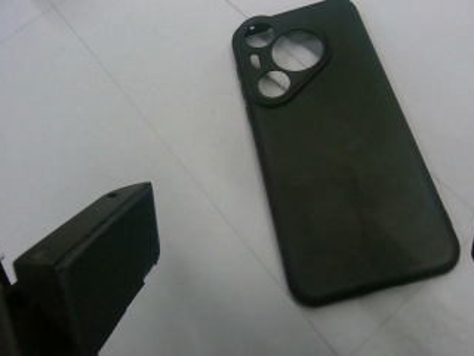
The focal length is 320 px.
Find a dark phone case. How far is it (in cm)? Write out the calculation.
Position in the image: (366, 233)
Endpoints: (263, 167), (407, 130)
Span in pixels = sqrt((407 - 263)**2 + (167 - 130)**2) = 149 px
Real span ~ 7.5 cm
Distance = focal length * real span / span in pixels = 320 * 7.5 / 149 = 16.1 cm
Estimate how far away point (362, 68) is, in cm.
17.5
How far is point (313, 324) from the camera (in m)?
0.146
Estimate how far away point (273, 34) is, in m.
0.196
